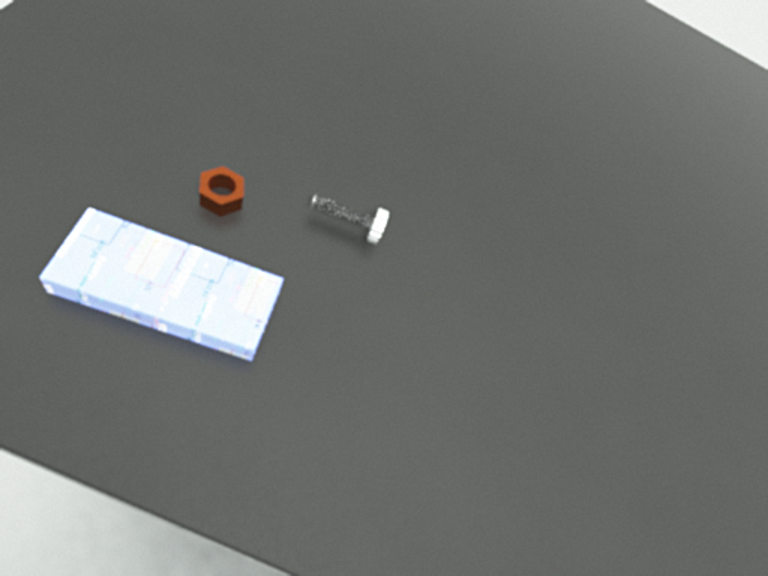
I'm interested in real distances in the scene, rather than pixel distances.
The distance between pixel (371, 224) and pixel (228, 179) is 11.8 centimetres.
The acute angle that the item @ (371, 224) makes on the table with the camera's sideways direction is 14°.
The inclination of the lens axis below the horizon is 57°.
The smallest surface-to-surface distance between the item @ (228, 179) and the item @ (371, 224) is 5.3 centimetres.
